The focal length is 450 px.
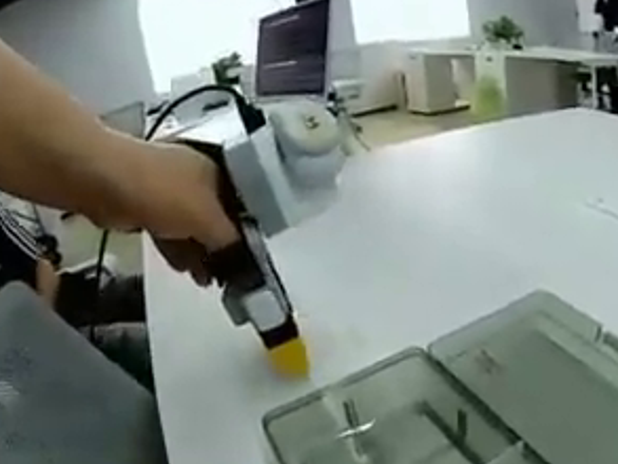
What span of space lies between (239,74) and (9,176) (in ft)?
9.503

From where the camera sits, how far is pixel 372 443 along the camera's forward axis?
0.269m

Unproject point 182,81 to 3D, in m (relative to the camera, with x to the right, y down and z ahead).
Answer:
(-0.876, -1.041, 2.842)

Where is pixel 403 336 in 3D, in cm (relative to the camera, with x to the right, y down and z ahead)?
(8.1, 8.9, 36.9)

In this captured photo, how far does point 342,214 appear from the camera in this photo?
25.54 inches

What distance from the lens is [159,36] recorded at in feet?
12.738

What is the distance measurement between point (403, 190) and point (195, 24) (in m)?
4.006

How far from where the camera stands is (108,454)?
0.911 ft

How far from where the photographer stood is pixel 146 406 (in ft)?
1.167

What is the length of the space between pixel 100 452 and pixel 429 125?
4.302m

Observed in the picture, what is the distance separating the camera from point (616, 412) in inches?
8.31

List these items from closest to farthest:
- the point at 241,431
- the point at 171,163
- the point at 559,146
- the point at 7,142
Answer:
the point at 7,142
the point at 171,163
the point at 241,431
the point at 559,146

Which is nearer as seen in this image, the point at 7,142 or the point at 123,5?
the point at 7,142

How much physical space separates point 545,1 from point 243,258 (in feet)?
21.229

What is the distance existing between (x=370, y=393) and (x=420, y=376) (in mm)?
36

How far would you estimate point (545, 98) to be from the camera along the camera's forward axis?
3.730 metres

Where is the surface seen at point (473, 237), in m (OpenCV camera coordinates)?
(0.195, 0.003, 0.506)

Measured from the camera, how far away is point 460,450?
24.6 centimetres

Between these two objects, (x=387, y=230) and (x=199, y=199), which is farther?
(x=387, y=230)

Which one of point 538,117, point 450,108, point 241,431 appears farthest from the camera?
point 450,108

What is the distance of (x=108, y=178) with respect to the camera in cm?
24.4

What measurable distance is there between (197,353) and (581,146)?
2.654ft

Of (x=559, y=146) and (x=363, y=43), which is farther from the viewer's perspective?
(x=363, y=43)
